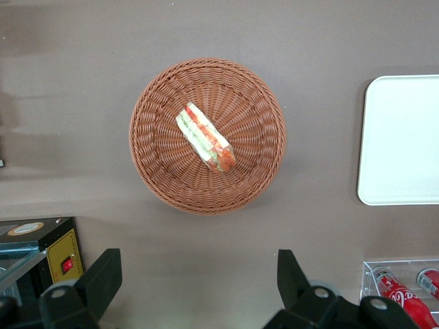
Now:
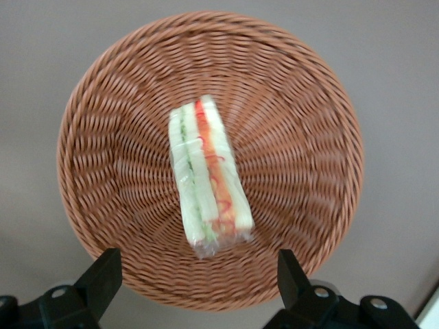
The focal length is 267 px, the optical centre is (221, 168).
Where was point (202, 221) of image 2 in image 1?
[208, 151]
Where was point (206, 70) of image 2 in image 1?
[183, 91]
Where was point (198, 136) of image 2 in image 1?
[193, 121]
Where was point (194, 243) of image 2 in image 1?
[207, 161]
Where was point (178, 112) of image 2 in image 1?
[179, 116]
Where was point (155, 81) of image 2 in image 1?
[161, 107]
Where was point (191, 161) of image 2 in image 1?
[194, 133]
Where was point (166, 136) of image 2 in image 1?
[179, 132]
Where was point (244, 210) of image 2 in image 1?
[223, 140]
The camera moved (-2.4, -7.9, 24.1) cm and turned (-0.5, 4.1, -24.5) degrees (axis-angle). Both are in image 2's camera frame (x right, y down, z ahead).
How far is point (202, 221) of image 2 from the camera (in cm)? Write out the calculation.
Same point in image 1: (208, 151)
Lens distortion: small
Corrected for the turn = (208, 151) rotated by (0.5, -4.1, 24.5) degrees = (198, 141)
Disparity in y = 141 - 221 = -80 px
Pixels from centre = 141 - 168 = -27 px
Depth = (focal length · move down - pixels from centre · move ahead) / disparity = (267 · (-7.9) - (-27) · 24.1) / (-80) = (-2109.3 - (-650.7)) / (-80) = -1458.6 / (-80) = 18.2 cm
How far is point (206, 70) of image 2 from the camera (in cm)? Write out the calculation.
Same point in image 1: (183, 91)
Lens distortion: small
Corrected for the turn = (183, 91) rotated by (0.5, -4.1, 24.5) degrees = (200, 75)
Disparity in x = 200 - 206 = -6 px, too small to triangulate
Depth by eye ≈ 27.3 cm
